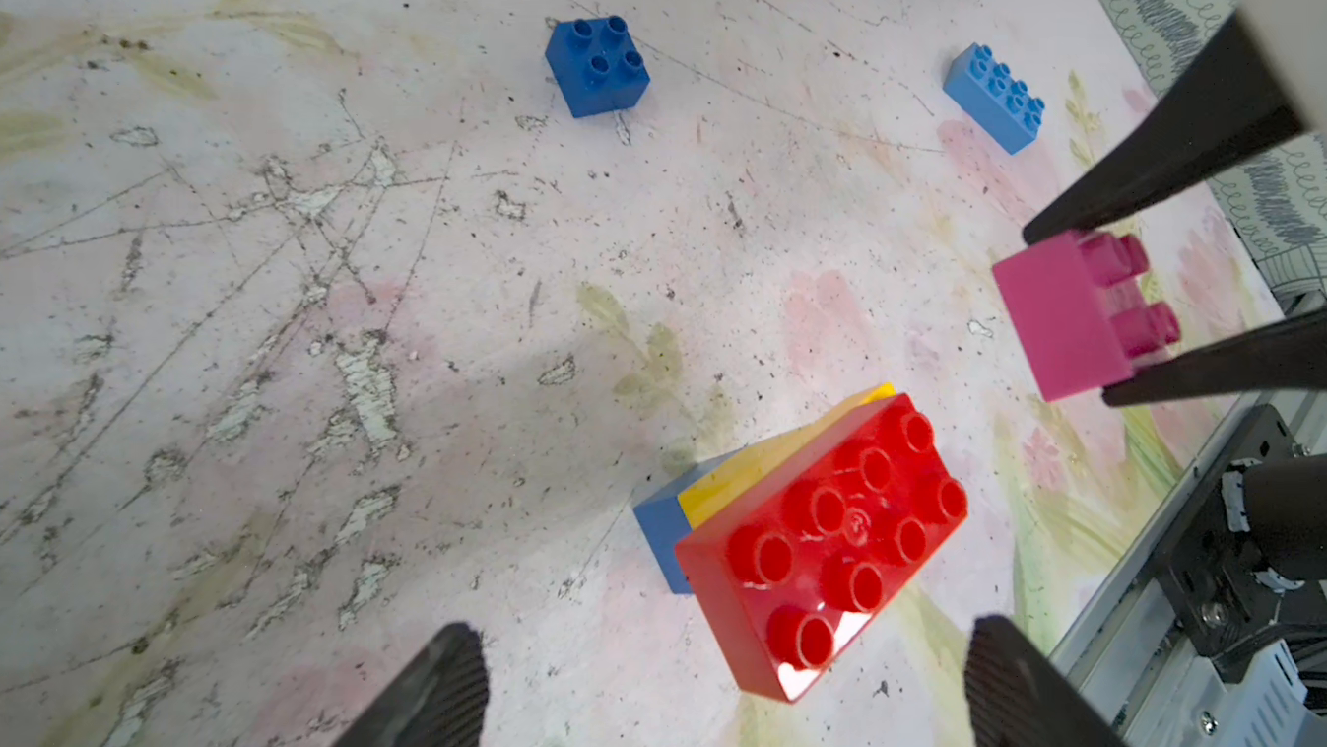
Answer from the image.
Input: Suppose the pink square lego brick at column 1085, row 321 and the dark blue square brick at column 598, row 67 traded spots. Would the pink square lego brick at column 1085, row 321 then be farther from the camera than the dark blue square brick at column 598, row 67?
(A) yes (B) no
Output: (A)
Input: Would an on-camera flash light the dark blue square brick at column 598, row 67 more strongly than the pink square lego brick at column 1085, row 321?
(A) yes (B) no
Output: (B)
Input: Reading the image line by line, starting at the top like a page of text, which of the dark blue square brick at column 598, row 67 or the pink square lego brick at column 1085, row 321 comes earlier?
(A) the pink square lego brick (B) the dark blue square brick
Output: (B)
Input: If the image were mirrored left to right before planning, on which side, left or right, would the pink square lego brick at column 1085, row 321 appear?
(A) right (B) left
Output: (B)
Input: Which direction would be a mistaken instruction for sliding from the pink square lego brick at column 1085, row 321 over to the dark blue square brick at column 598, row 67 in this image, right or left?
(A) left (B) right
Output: (B)
